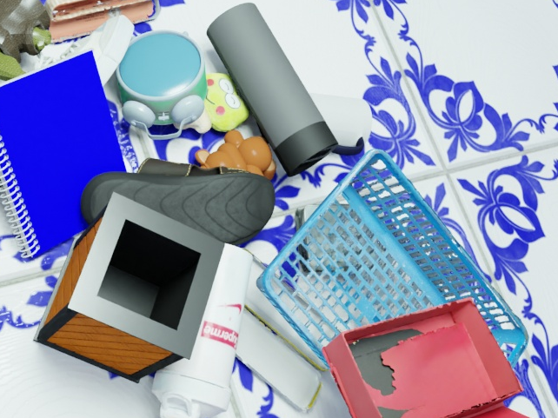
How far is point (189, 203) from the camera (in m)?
1.004
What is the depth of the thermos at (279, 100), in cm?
112.0
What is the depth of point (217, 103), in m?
1.113
